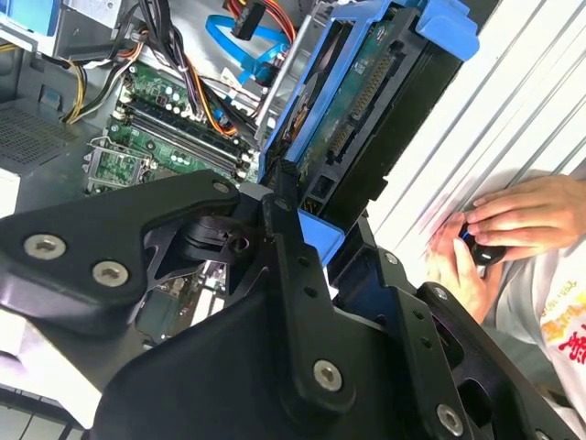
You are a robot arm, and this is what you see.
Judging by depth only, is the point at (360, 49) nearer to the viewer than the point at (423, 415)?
Nope.
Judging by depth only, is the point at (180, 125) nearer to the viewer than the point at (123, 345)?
Nope.
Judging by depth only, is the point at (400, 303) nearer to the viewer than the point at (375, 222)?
Yep.
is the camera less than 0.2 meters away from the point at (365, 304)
Yep.
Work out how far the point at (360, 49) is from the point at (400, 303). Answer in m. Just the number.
0.090
